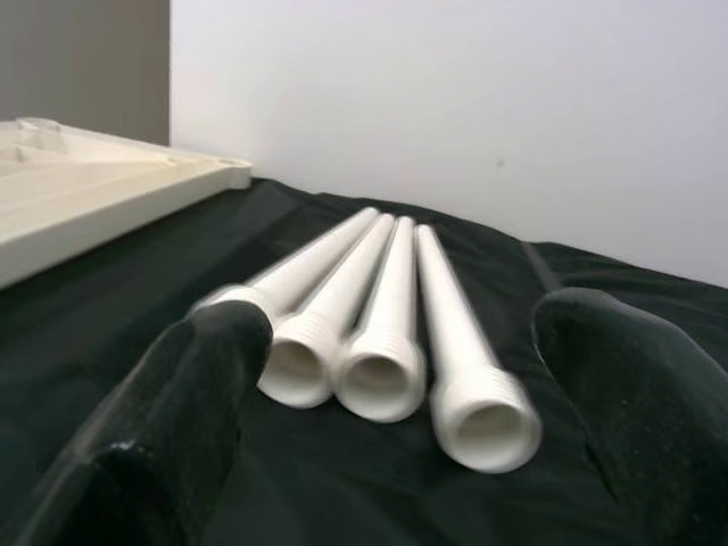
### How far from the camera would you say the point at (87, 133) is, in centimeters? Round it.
73 centimeters

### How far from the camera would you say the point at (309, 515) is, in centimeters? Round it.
19 centimeters

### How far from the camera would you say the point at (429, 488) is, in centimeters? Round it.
22 centimeters

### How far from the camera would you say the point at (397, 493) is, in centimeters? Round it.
22 centimeters

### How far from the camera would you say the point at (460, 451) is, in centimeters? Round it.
24 centimeters

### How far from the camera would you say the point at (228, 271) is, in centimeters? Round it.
41 centimeters

